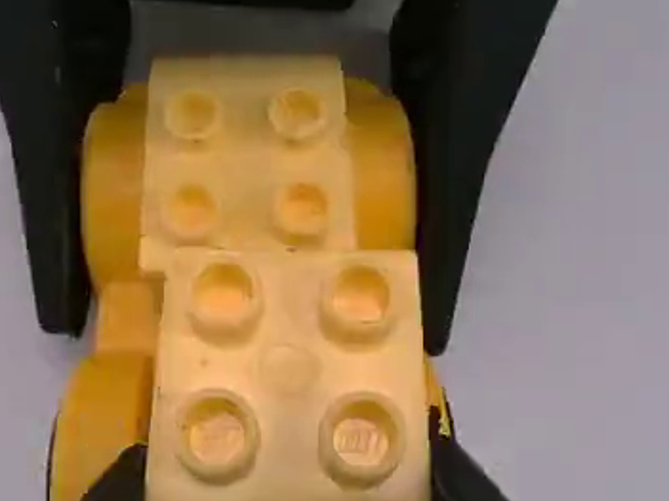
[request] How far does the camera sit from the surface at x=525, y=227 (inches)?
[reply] 6.2 in.
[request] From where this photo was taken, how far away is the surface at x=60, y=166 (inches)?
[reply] 4.4 in.
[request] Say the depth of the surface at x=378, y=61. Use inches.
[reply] 6.8 in.
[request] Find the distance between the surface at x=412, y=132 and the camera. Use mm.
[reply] 125 mm.
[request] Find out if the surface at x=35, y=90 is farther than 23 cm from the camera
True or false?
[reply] False.
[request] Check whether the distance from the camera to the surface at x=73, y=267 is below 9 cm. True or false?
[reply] False.
